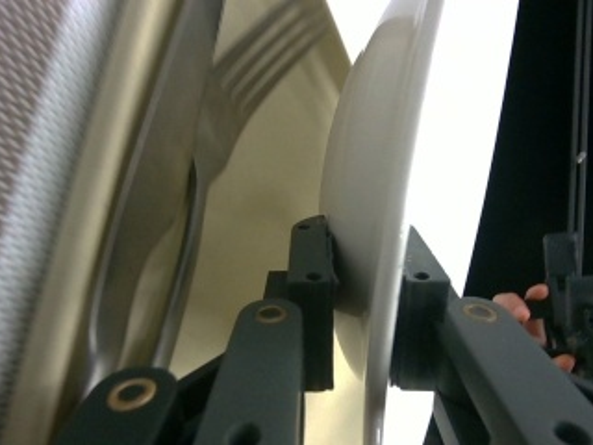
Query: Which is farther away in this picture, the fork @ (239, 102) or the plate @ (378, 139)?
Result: Probably the fork.
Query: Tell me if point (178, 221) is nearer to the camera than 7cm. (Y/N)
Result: N
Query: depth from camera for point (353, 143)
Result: 9cm, roughly.
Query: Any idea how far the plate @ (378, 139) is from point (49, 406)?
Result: roughly 8cm
